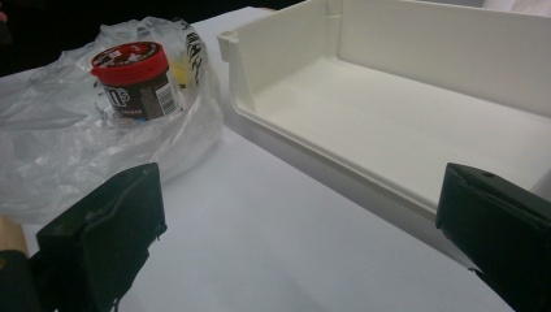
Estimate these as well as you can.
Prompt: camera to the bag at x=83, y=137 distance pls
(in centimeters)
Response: 23.3 centimeters

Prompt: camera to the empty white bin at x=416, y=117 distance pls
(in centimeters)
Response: 28.2 centimeters

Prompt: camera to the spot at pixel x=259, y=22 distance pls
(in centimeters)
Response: 29.1 centimeters

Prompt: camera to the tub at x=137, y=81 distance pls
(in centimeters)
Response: 24.8 centimeters

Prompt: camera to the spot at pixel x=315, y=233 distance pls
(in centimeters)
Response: 19.2 centimeters

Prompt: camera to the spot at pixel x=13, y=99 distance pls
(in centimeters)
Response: 28.2 centimeters

